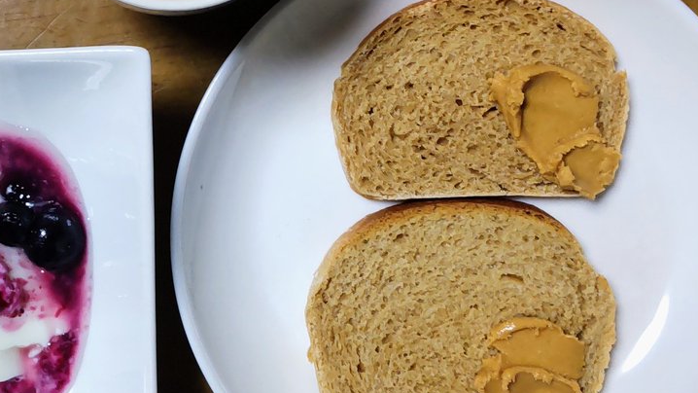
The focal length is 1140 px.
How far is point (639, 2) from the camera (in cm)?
38.7
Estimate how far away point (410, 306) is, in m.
0.400
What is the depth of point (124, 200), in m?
0.372
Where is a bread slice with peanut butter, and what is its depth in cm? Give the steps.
Position in the image: (458, 325)
Edge pixels: (306, 320), (612, 330)
Span in pixels = sqrt((612 - 306)**2 + (330 - 320)**2) = 306 px
True span ~ 10.7 cm
Distance from the camera = focal length * true span / span in pixels = 1140 * 10.7 / 306 = 39.9 cm
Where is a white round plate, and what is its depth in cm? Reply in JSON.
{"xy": [634, 237], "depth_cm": 40.3}
